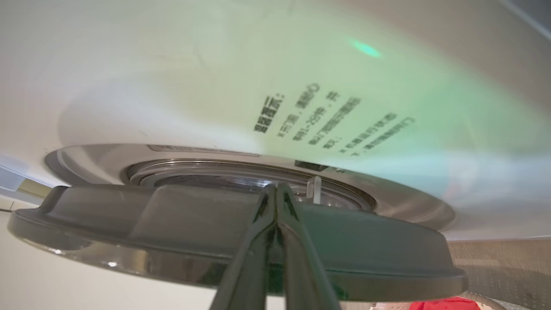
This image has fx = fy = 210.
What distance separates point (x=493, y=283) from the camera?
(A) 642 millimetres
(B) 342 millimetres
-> B
